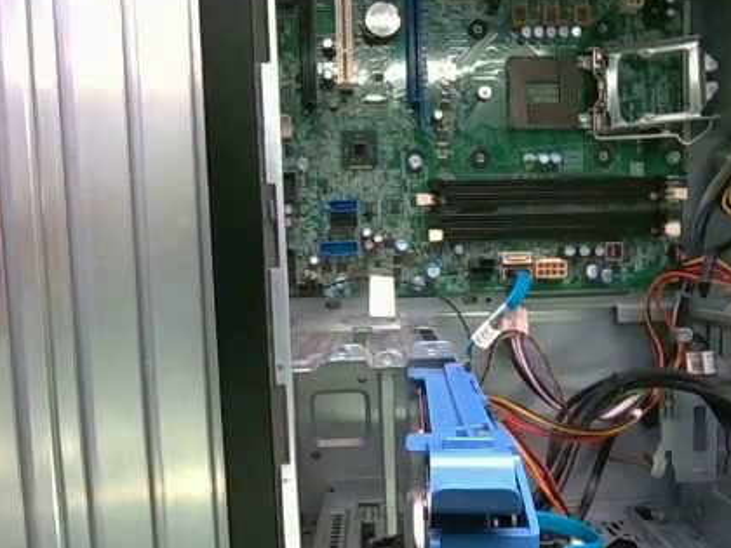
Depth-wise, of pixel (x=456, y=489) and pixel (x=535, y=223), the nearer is pixel (x=456, y=489).
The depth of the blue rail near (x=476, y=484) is 0.130 m.
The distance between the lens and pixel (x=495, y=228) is 0.407 m.
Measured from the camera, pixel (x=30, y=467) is 0.436 m away.
